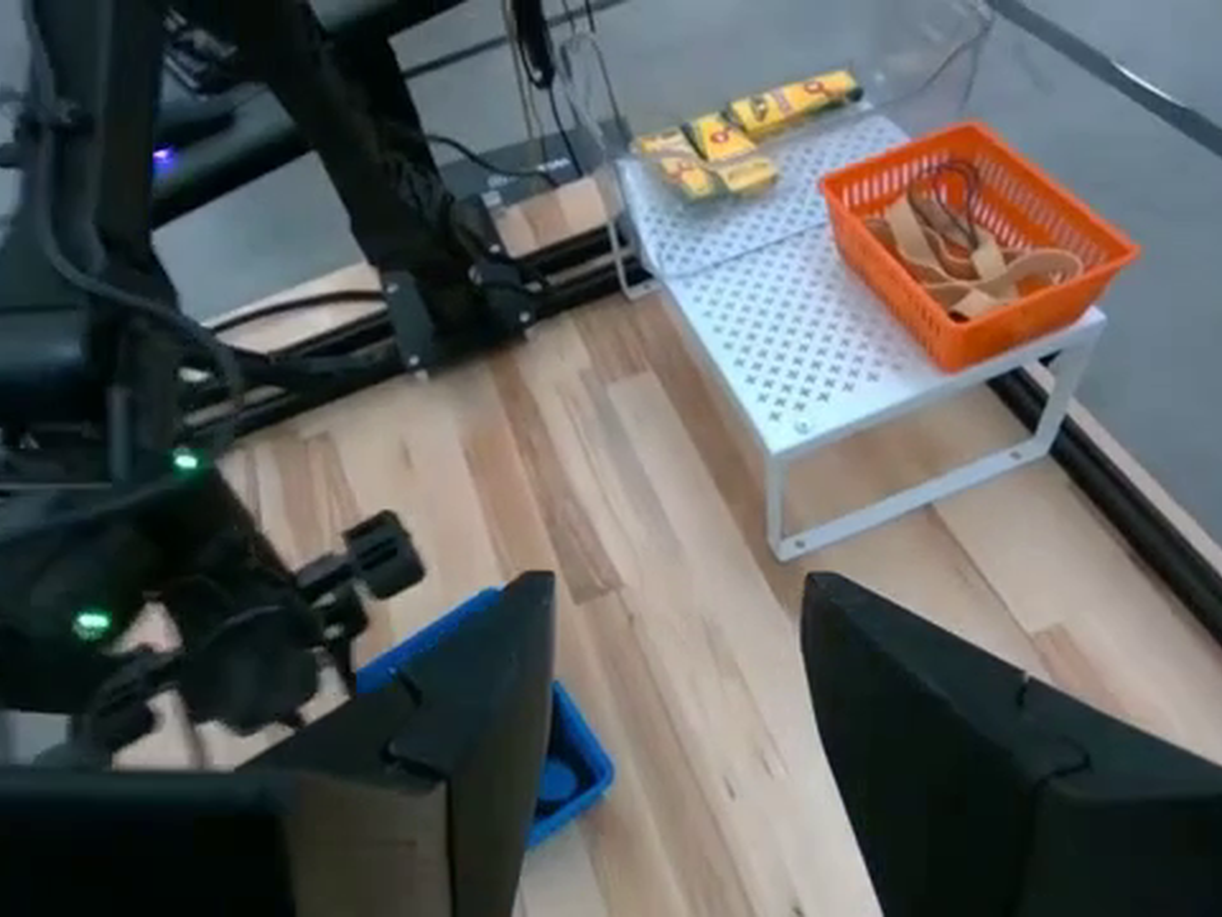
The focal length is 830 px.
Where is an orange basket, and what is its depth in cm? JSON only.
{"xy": [1022, 207], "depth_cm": 50.6}
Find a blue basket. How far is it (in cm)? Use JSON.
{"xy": [576, 780], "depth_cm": 51.9}
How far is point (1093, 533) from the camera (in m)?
0.559
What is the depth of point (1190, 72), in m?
2.185
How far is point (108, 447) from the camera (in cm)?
32.8
